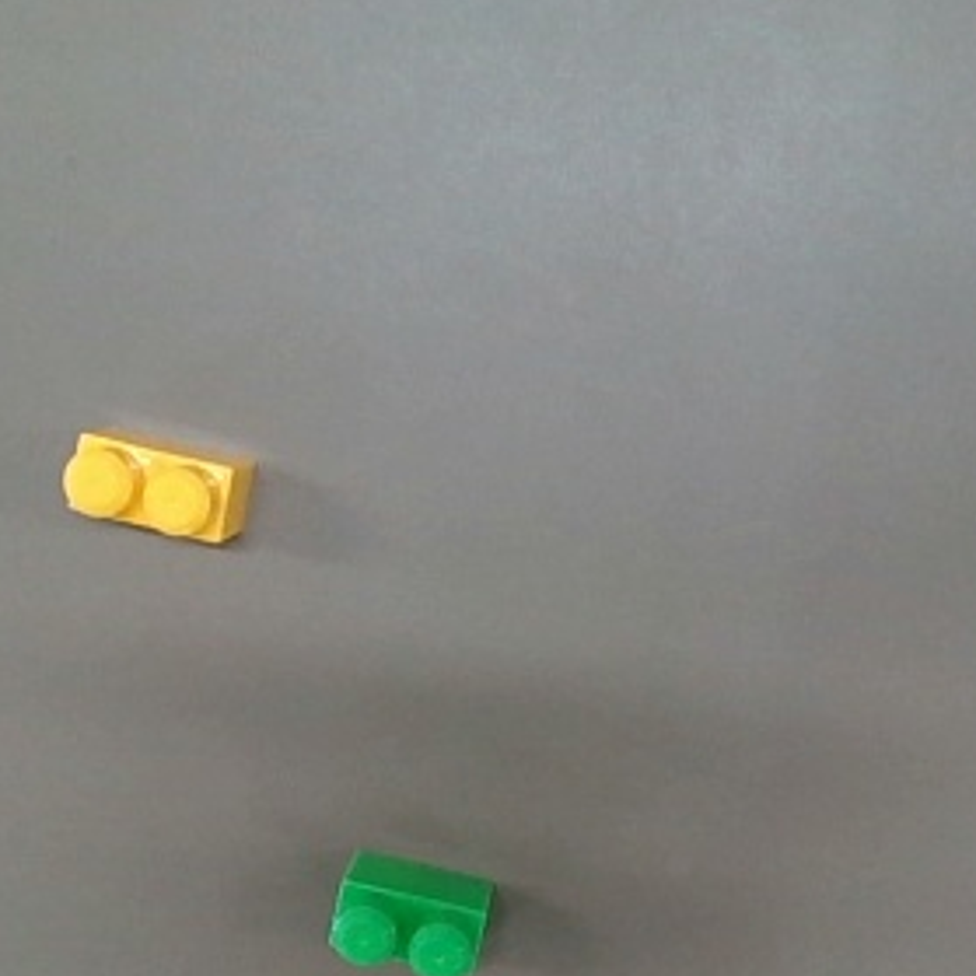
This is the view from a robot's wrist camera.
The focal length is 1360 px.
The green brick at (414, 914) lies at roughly 0.565 m from the camera.
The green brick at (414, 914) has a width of 0.042 m.
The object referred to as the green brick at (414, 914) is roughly 0.063 m long.
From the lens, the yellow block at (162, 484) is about 0.526 m away.
